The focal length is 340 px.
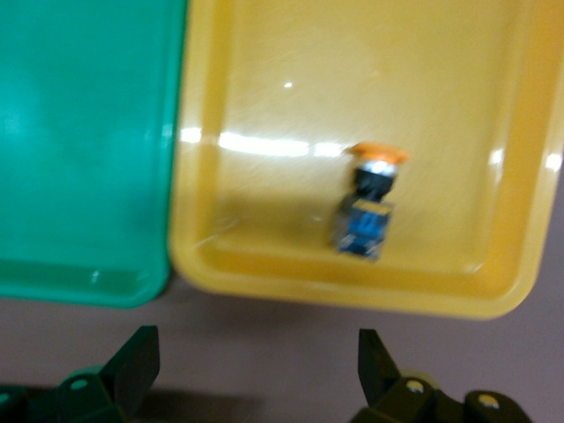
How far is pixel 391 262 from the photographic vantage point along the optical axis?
27.0 cm

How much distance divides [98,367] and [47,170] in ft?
0.517

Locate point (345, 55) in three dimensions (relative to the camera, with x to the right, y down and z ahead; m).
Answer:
(0.045, -0.116, 0.251)

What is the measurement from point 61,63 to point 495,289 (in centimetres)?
36.2

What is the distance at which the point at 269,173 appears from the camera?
25.8 centimetres

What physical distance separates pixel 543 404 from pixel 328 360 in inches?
7.45

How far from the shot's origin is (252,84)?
0.251 metres

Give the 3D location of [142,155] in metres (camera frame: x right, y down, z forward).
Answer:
(-0.106, -0.043, 0.253)

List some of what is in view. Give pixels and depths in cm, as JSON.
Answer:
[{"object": "yellow tray", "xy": [291, 87], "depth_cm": 25.2}, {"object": "yellow-capped button", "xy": [367, 209], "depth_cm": 22.9}, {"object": "green tray", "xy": [84, 132], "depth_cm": 24.9}]

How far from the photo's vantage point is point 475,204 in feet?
0.878

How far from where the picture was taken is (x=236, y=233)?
26.3 centimetres

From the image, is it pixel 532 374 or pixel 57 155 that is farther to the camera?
pixel 532 374

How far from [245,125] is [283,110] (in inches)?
1.19

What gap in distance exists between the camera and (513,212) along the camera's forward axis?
25.6 cm

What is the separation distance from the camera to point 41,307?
26.3 cm

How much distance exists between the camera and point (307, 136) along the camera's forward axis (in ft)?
0.839

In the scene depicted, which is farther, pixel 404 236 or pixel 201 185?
pixel 404 236
